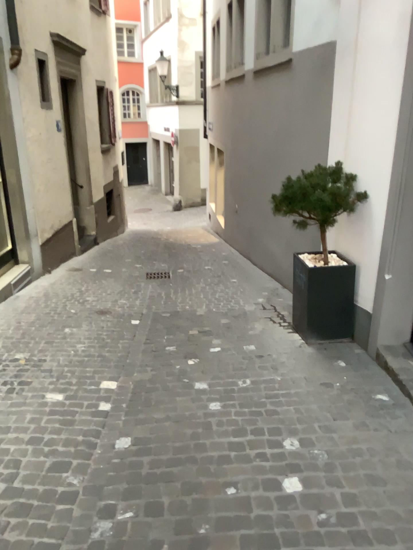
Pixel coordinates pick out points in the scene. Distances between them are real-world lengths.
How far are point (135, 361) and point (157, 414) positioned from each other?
2.96 ft

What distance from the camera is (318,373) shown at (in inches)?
132

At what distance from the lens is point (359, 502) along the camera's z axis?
2055 mm

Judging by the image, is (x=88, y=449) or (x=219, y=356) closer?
(x=88, y=449)

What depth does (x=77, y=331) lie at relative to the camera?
436 centimetres

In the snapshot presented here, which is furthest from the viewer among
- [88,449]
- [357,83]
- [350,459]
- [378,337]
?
[357,83]

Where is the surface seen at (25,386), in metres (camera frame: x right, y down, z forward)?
(-1.27, 0.80, 3.19)

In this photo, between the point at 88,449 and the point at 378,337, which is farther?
the point at 378,337

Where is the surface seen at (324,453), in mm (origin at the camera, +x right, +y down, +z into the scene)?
(622, 954, 2410)

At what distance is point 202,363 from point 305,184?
171cm

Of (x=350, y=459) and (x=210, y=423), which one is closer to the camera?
(x=350, y=459)

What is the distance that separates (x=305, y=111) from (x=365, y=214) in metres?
1.81

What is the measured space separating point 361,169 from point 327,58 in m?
1.37

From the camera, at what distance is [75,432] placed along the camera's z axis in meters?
2.67

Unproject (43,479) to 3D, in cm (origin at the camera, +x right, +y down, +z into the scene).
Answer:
(-82, 103, 227)

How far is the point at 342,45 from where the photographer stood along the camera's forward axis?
156 inches

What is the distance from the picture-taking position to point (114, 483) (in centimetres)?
225

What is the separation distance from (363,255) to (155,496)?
245 cm

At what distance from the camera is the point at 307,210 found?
12.4ft

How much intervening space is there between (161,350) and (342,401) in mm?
1631

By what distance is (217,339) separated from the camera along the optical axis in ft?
13.7

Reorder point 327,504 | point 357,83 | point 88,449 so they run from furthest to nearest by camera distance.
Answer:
point 357,83 → point 88,449 → point 327,504

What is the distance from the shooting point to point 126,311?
4.98m
